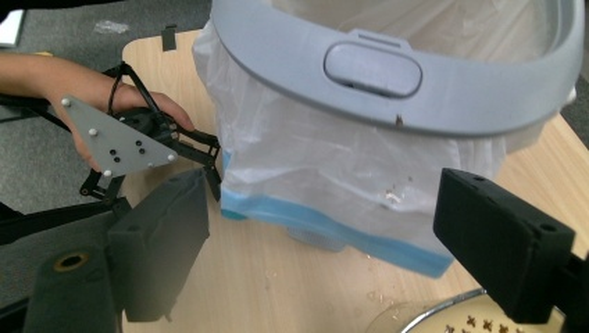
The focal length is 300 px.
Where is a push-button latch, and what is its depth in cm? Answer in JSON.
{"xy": [374, 68], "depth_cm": 12.6}
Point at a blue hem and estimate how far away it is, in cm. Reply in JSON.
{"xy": [334, 225], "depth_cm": 18.0}
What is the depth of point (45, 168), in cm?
109.7
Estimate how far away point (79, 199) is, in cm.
104.9
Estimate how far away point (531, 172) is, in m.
0.387
